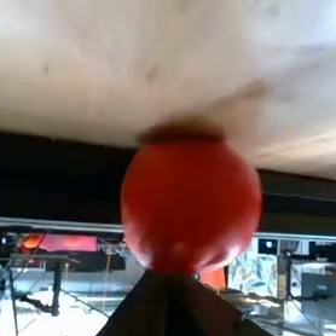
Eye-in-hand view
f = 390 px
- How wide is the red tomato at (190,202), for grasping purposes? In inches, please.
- I'd estimate 1.3 inches.
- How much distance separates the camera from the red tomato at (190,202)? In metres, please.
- Somewhere near 0.082 metres.
